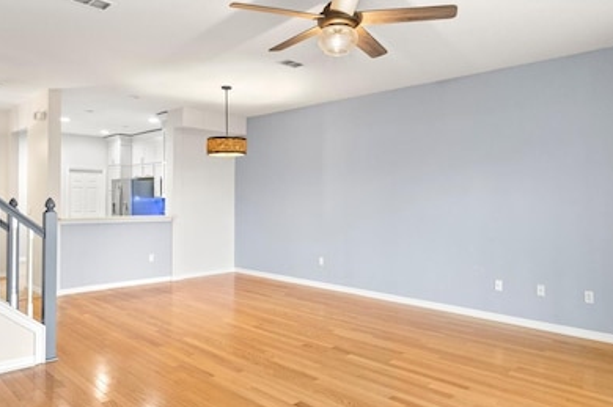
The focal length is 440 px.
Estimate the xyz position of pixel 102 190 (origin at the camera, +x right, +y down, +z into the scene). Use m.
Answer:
(-4.85, -0.30, 10.09)

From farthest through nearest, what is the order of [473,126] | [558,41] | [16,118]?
[16,118] → [473,126] → [558,41]

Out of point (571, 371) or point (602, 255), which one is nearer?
point (571, 371)

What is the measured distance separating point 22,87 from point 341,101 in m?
4.33

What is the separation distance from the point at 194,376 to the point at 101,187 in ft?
26.4

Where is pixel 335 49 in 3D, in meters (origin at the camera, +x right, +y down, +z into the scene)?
(0.17, -0.95, 2.72)

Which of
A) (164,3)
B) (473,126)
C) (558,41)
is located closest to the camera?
(164,3)

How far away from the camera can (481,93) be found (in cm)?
519

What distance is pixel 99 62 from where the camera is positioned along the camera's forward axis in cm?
440

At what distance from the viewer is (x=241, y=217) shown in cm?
791

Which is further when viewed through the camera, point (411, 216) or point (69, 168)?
point (69, 168)

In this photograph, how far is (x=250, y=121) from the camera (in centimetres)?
779

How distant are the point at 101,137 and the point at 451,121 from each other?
317 inches

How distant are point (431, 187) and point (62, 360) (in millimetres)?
4391

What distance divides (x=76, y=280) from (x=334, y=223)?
375 cm

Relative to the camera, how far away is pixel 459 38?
158 inches

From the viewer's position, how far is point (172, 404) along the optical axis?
9.22 feet

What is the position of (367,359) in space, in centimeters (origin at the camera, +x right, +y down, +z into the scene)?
(50, 131, 379)

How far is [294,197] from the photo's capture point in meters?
7.11

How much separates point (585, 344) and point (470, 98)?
279 centimetres

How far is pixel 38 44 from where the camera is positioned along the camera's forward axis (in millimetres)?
3857

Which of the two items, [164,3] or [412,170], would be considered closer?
[164,3]

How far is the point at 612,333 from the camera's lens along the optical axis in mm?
4388
